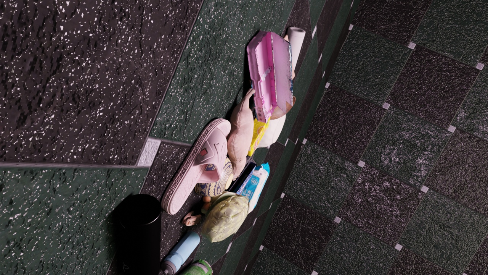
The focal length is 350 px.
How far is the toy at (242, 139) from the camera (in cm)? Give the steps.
Edges: (246, 93), (235, 179)
True size ≈ 22.9 cm
Size in the image = √((246 - 235)² + (179 - 93)²) = 87 px
Depth = focal length × true size / size in the image = 350 × 22.9 / 87 = 92.1 cm
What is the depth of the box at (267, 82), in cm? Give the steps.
Edges: (261, 31), (265, 122)
True size ≈ 21.8 cm
Size in the image = √((265 - 261)² + (122 - 31)²) = 91 px
Depth = focal length × true size / size in the image = 350 × 21.8 / 91 = 83.8 cm
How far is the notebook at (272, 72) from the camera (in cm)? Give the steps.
Edges: (268, 31), (270, 112)
True size ≈ 22.4 cm
Size in the image = √((270 - 268)² + (112 - 31)²) = 81 px
Depth = focal length × true size / size in the image = 350 × 22.4 / 81 = 96.8 cm
